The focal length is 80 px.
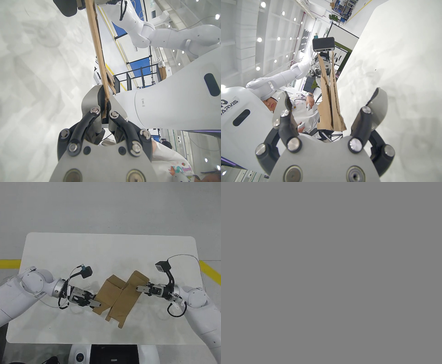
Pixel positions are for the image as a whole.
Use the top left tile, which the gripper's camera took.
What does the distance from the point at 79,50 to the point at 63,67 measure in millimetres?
130

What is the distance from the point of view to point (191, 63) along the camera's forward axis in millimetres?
279

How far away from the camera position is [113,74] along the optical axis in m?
2.357

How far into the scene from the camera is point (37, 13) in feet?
0.653

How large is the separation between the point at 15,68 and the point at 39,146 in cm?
17.1

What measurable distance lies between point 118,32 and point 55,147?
146.69 inches

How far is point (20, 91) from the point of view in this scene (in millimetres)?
155

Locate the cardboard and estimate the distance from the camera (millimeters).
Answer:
(97, 43), 90 millimeters

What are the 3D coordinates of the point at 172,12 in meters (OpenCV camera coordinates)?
(3.366, -4.070, 3.698)

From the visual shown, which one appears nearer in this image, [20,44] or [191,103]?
[20,44]

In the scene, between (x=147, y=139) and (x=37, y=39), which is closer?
(x=147, y=139)

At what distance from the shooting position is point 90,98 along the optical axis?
0.344 ft

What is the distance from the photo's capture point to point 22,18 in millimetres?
168

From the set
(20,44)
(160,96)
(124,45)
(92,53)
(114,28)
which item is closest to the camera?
(20,44)

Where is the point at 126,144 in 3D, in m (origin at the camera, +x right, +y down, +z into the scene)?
(0.016, 0.040, 0.062)

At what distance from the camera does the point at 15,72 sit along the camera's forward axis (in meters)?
0.152

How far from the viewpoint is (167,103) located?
0.304 metres

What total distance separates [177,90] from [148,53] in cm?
390.1
